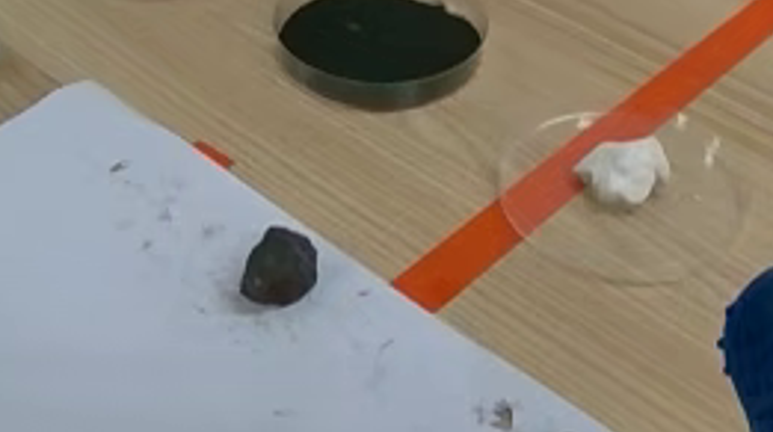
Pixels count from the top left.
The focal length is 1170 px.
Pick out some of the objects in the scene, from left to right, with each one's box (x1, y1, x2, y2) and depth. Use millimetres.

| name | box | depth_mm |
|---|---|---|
| dark rock | [240, 225, 317, 308] | 378 |
| petri dish | [498, 112, 743, 284] | 425 |
| white chunk | [575, 136, 669, 210] | 421 |

